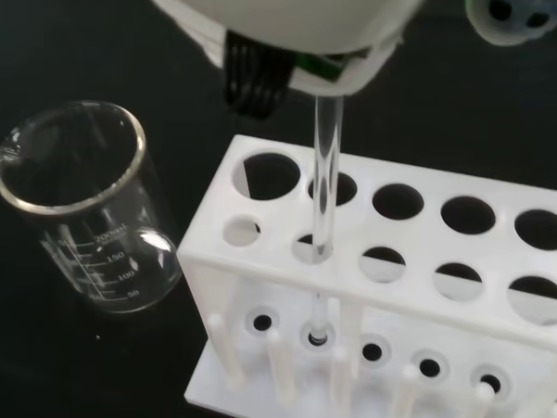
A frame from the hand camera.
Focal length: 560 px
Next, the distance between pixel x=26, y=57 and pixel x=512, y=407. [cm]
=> About 42.5 cm, straight-line.
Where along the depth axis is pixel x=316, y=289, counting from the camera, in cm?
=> About 21.6 cm from the camera.
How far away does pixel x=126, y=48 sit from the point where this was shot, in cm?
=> Somewhere near 45.8 cm.
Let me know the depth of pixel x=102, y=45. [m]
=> 0.463 m from the camera.
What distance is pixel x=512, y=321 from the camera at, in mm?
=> The depth is 199 mm.
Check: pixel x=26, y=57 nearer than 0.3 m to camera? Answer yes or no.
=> no
